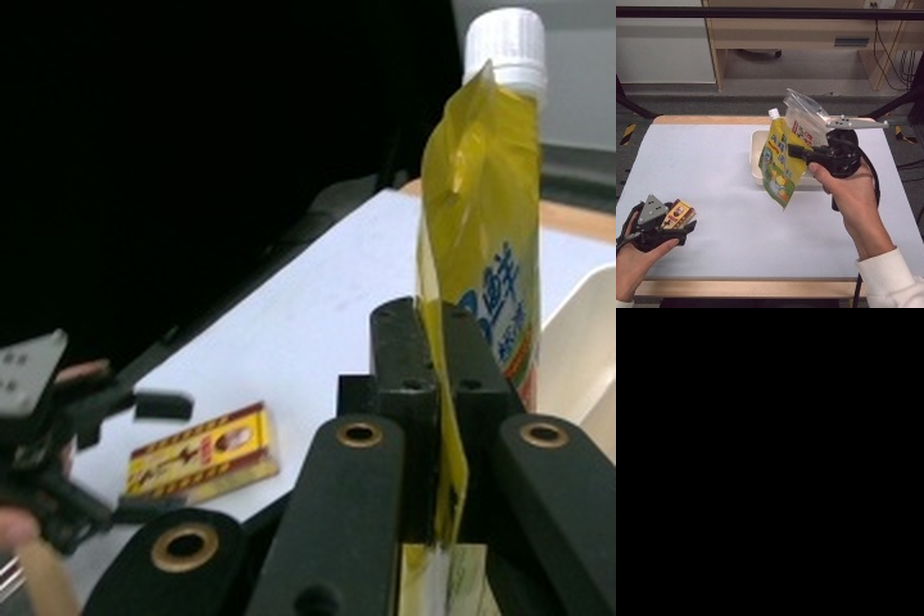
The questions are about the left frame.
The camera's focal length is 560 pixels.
Q: Along the viewing direction, how far away is the box at (201, 455) in m? Leave out the unit.
A: 0.431
Q: The box at (201, 455) — how long is it in m? Leave out the unit.
A: 0.124
